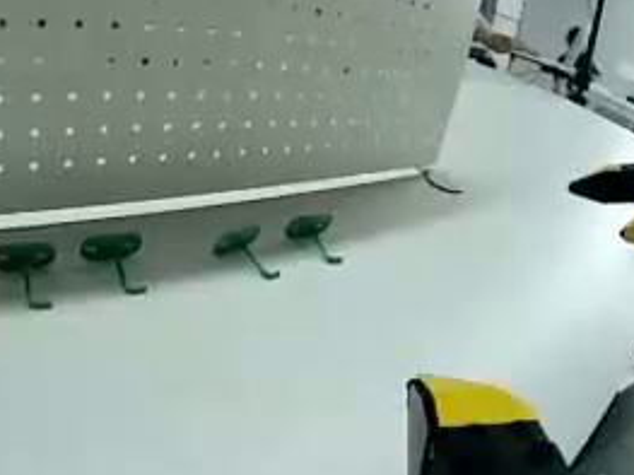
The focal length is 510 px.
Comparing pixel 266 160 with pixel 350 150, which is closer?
pixel 266 160

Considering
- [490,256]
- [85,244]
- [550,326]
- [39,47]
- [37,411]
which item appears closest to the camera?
[37,411]

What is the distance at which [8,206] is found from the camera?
0.315 meters

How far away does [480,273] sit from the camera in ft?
1.525

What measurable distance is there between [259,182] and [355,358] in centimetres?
20.7

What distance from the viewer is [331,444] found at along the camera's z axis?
0.854 ft

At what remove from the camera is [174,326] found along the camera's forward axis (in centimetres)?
30.1

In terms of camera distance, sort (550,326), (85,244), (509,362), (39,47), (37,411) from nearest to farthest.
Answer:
1. (37,411)
2. (39,47)
3. (85,244)
4. (509,362)
5. (550,326)

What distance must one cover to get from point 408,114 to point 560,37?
4976mm

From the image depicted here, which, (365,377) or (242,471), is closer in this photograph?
(242,471)

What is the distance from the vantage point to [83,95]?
0.309 metres

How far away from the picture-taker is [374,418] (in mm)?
285

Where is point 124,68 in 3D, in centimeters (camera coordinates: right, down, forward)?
(-13.1, -11.6, 31.9)

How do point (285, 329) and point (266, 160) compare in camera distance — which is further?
point (266, 160)

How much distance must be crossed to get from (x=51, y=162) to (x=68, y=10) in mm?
111

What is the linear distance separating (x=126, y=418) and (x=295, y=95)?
0.308 meters

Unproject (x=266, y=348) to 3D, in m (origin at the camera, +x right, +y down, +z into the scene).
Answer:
(-0.029, 0.068, 0.309)

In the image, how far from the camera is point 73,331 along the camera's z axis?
0.268 meters

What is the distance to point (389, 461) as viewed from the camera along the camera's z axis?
25.9 centimetres

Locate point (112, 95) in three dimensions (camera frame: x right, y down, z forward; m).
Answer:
(-0.141, -0.098, 0.324)

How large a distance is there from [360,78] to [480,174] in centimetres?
31.4

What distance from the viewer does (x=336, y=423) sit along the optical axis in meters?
0.274

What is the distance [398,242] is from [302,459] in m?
0.263
